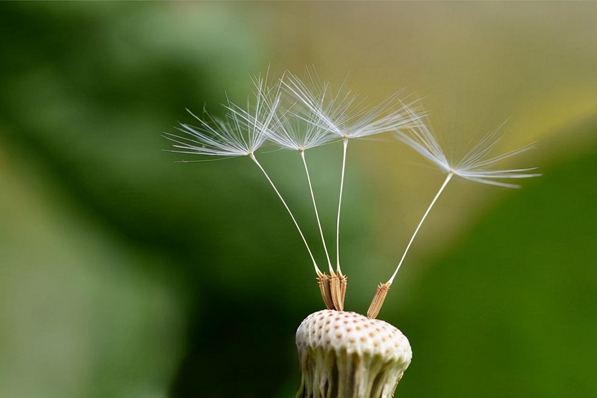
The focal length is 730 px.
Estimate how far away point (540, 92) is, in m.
0.065
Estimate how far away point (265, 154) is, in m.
0.065
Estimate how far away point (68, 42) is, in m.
0.066
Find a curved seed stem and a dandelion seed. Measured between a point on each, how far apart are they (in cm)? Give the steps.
Curved seed stem: pixel (339, 206), depth ≈ 5.9 cm
Dandelion seed: pixel (343, 127), depth ≈ 6.0 cm
Offset across the image ≈ 0.7 cm
Depth offset = 6.0 - 5.9 = 0.1 cm
Distance = sqrt(offset across the image^2 + depth offset^2) = sqrt(0.7^2 + 0.1^2) = 0.7 cm
